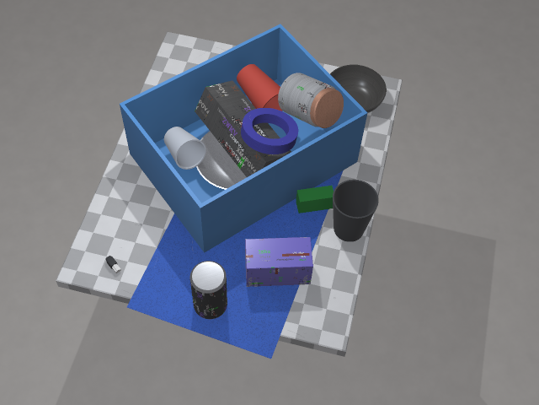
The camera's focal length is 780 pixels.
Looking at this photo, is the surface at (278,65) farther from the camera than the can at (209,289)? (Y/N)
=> Y
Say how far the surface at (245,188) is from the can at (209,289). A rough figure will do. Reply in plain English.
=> It comes to 0.2 metres.
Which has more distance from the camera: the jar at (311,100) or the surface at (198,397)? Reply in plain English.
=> The surface at (198,397), it's more distant.
